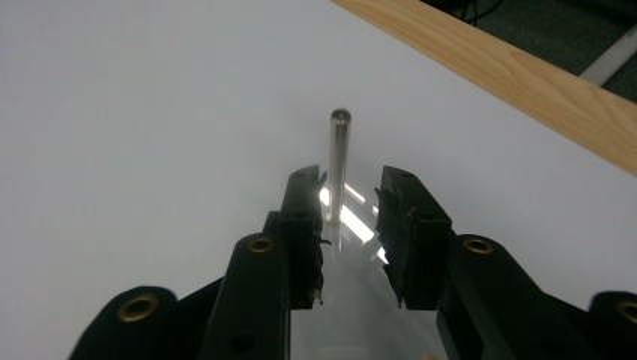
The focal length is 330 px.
measured depth of pixel (242, 83) = 204 millimetres.
dist pixel (371, 267) to pixel (242, 83) = 136 millimetres.
pixel (601, 38) observed depth = 1229 millimetres.
closer one (pixel (445, 123), pixel (484, 27)) = Pixel (445, 123).
farther of pixel (371, 267) and pixel (135, 20) = Pixel (135, 20).
